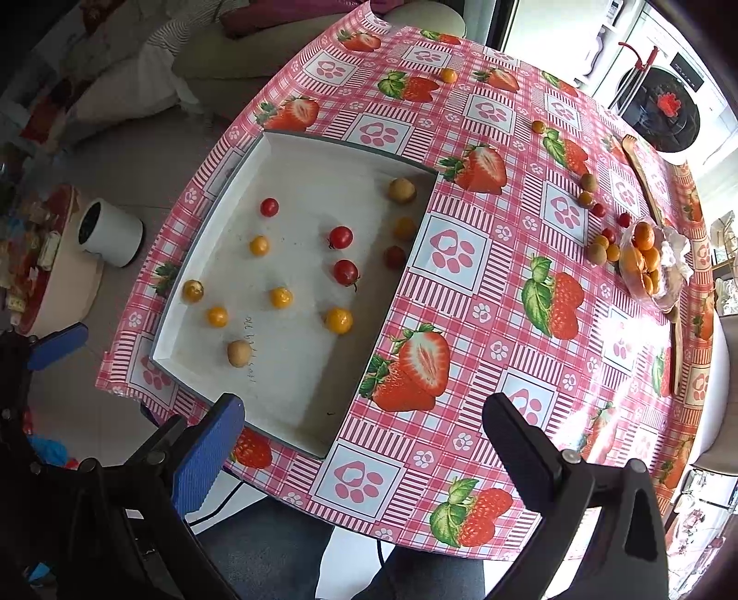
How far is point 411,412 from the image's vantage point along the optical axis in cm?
25.1

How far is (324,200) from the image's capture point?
28.6 centimetres

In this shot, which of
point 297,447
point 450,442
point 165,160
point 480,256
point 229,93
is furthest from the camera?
point 165,160

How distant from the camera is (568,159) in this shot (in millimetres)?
285

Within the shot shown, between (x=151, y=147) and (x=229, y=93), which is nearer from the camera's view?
(x=229, y=93)

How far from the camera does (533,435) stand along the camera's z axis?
0.243ft

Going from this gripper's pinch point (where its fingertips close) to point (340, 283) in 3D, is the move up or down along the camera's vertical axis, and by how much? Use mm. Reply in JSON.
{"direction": "up", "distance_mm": 66}

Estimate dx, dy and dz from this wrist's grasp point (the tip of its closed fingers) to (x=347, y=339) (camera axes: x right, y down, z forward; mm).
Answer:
(-14, -13, 132)

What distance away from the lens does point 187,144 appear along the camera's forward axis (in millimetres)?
1027

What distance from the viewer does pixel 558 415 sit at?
0.780 feet

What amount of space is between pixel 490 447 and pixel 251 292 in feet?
0.941

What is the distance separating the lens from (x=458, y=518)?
22.8 cm

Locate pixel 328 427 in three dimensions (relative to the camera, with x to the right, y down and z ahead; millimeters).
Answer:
(-32, 106, 251)

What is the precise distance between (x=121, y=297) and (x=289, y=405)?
47.35 inches

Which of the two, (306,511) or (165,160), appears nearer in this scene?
(306,511)

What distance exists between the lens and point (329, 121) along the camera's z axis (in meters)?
0.311

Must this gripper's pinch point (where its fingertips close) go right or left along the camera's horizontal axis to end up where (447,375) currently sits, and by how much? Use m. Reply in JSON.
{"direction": "right", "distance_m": 0.079}

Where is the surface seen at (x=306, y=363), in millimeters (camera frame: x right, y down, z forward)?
(-52, 45, 260)

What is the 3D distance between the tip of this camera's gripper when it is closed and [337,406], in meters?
0.135

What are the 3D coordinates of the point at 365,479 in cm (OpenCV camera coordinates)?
(0.4, 15.9, 24.3)

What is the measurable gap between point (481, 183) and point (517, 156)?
0.282 feet

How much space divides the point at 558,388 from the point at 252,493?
0.954 m

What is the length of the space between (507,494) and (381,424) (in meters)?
0.164

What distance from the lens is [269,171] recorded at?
29.7 cm

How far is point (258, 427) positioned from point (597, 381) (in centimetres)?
36.6

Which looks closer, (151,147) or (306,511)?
(306,511)

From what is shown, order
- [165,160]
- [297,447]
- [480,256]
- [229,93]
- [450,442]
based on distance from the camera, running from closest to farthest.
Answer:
1. [297,447]
2. [450,442]
3. [480,256]
4. [229,93]
5. [165,160]
